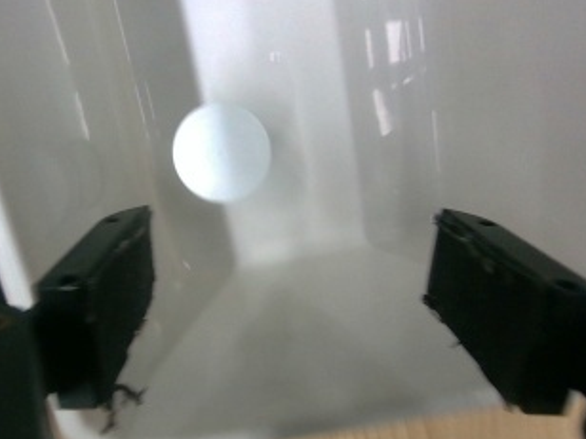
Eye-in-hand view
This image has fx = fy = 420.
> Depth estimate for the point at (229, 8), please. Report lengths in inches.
8.1 inches, roughly.
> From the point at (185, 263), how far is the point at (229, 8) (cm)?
13.8 centimeters
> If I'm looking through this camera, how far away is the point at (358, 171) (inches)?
Around 9.1 inches.
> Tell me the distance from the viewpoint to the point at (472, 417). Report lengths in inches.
Estimated at 10.9 inches.
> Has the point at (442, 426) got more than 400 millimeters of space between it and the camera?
No
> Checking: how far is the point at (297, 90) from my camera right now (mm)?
Around 218 millimeters.
